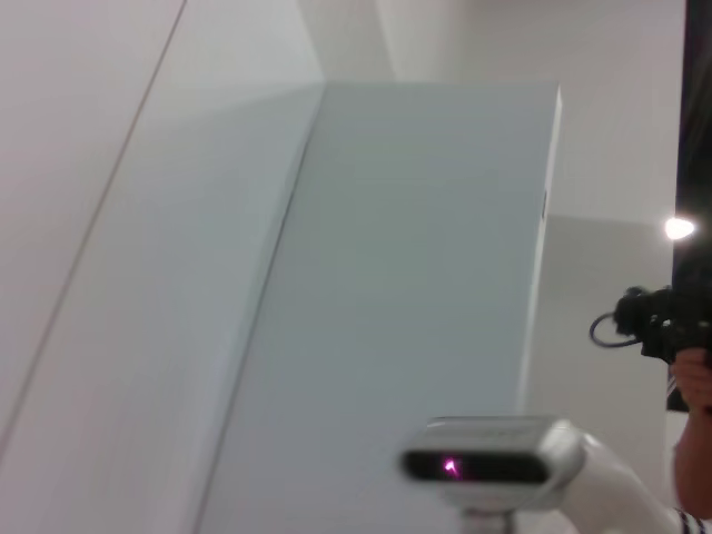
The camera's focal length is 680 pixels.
distance the surface at <429, 157> to the surface at <614, 209> = 130.7cm
pixel of the pale panel = <401, 289>
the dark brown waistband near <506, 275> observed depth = not in view
